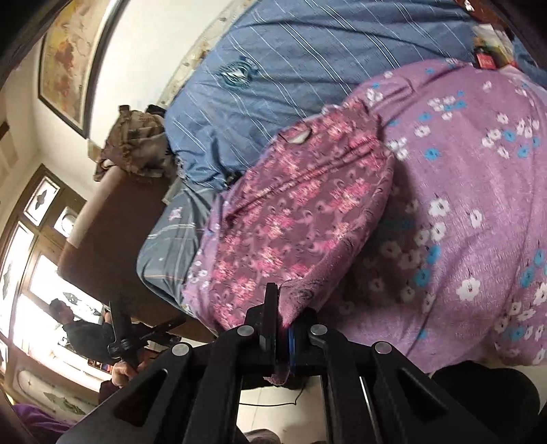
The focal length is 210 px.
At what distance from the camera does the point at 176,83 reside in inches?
30.37

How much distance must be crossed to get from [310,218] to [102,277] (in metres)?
0.849

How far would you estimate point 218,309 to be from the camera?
0.423 meters

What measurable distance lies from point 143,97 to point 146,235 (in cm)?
81.8

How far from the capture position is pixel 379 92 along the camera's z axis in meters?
0.340

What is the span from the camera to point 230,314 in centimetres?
39.8

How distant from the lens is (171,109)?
71.2cm

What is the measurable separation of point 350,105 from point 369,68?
12.7 cm

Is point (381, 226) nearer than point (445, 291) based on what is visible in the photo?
No

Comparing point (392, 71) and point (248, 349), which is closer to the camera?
point (248, 349)

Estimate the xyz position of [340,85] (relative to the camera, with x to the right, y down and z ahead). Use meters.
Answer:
(0.162, -0.382, 0.423)

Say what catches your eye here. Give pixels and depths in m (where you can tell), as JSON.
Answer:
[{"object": "blue striped quilt", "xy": [291, 51]}, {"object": "purple flowered sheet", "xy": [462, 212]}, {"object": "dark pink floral garment", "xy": [301, 219], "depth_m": 0.355}]

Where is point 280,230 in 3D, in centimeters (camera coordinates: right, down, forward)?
(0.5, -0.7, 38.0)

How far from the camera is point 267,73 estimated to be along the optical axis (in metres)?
0.471

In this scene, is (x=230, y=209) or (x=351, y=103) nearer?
(x=351, y=103)

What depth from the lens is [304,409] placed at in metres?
0.530

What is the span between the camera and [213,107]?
24.06 inches

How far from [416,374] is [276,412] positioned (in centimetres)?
82.6
